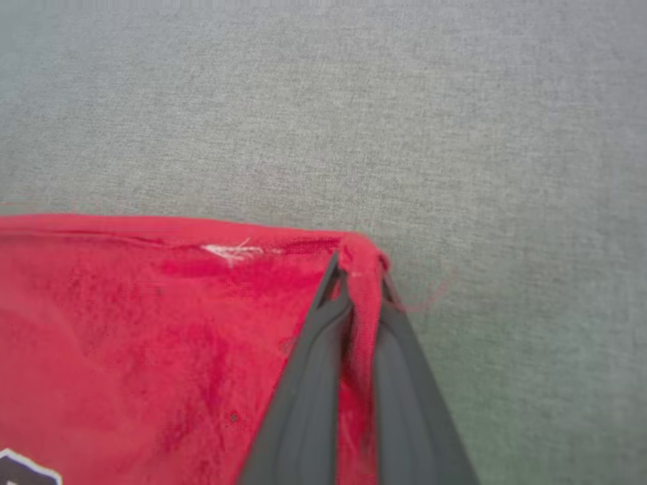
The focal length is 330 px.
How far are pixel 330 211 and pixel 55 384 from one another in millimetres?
147

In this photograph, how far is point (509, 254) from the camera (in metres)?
0.128

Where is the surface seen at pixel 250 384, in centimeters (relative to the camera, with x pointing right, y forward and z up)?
(-2.9, 13.2, -5.6)

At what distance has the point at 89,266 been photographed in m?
0.168

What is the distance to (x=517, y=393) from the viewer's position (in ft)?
0.368

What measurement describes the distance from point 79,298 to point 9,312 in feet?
0.142

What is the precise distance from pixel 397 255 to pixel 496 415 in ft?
0.228

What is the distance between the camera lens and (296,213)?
6.16 inches

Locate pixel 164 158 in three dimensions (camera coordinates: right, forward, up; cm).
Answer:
(-8.8, 18.8, 4.7)

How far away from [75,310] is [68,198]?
7.0 cm

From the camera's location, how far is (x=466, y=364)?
0.390ft

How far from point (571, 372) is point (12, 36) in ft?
1.545

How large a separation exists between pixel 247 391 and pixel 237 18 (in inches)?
9.26

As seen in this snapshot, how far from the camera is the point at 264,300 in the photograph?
5.54 inches

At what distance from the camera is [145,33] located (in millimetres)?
244

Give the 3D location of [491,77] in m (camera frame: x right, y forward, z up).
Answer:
(0.087, 0.160, 0.085)

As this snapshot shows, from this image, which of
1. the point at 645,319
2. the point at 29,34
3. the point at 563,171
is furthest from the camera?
the point at 29,34

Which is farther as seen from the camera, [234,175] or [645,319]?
[234,175]

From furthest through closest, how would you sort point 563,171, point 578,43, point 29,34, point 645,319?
point 29,34
point 578,43
point 563,171
point 645,319

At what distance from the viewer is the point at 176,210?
0.173 metres

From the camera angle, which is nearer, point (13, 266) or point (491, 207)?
point (491, 207)

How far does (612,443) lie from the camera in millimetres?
101

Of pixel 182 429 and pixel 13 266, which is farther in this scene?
pixel 13 266
